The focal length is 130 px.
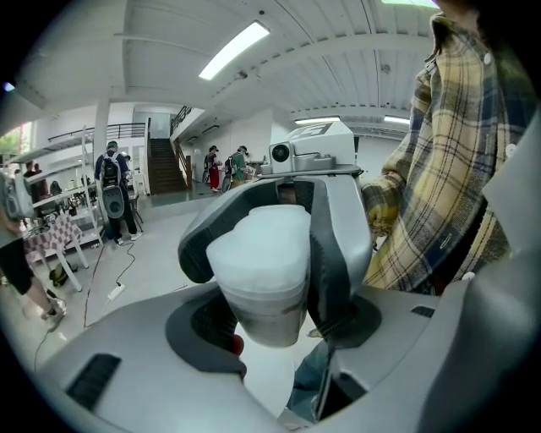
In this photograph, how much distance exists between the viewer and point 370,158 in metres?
3.637

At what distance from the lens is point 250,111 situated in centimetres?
308.2

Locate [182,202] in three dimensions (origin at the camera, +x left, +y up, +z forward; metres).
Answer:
(2.173, 0.317, 2.717)

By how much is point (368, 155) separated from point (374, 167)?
1.591 ft

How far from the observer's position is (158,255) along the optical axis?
4.368 ft

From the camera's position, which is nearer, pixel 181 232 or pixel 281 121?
pixel 181 232

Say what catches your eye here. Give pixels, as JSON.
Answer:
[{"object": "lid", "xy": [258, 243]}]

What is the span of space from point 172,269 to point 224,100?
3618mm

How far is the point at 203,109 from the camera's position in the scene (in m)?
2.426

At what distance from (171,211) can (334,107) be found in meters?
4.733

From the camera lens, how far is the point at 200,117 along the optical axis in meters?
2.992

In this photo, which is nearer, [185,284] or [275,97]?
[185,284]

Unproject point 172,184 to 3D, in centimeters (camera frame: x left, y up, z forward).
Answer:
(375.9, 116.2, 402.4)

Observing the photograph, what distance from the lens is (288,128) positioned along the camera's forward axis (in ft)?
11.322

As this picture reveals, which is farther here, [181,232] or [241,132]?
[241,132]

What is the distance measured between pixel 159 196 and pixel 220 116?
323.0 centimetres

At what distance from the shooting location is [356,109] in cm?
220.1

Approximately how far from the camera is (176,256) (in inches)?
54.82
